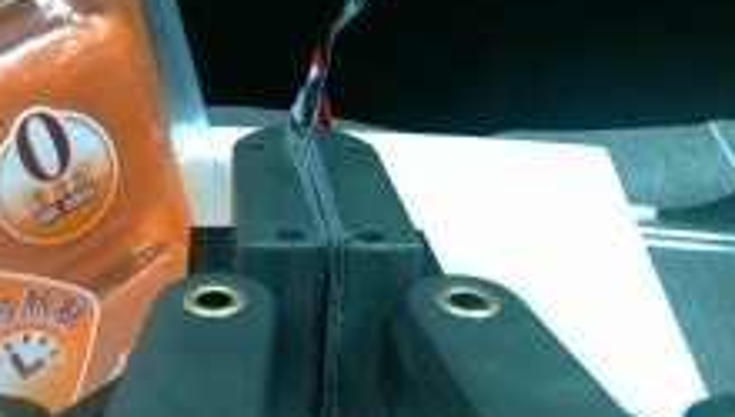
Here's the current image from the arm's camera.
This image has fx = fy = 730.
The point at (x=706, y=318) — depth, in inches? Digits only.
49.5
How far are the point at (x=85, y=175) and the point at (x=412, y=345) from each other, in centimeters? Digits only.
12.8
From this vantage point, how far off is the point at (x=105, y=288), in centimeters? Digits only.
19.6
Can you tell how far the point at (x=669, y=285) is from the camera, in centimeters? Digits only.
129.9
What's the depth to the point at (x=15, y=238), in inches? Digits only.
6.7
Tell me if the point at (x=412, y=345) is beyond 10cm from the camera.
no
